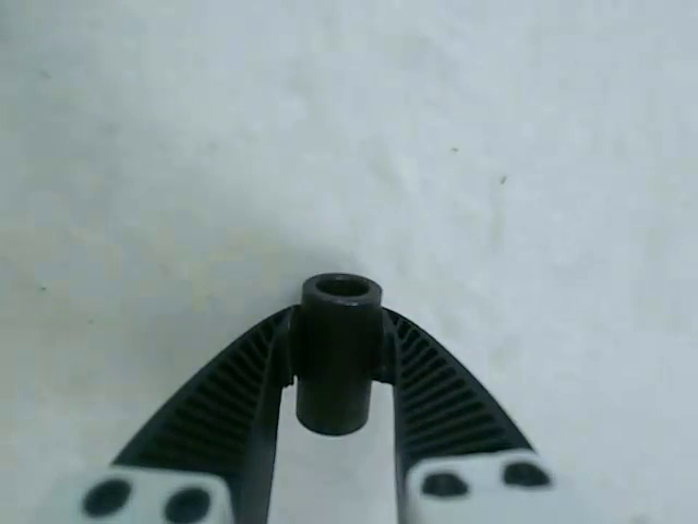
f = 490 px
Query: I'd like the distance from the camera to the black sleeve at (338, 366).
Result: About 119 mm.
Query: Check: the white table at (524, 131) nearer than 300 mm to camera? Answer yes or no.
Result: Yes.
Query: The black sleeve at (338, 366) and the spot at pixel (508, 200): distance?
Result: About 60 mm.
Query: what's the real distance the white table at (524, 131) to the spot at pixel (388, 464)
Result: About 107 mm.
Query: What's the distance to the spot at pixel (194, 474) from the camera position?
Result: About 81 mm.
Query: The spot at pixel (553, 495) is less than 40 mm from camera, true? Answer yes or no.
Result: No.
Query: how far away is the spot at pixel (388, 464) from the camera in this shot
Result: About 156 mm.
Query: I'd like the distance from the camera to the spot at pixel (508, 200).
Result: About 125 mm.
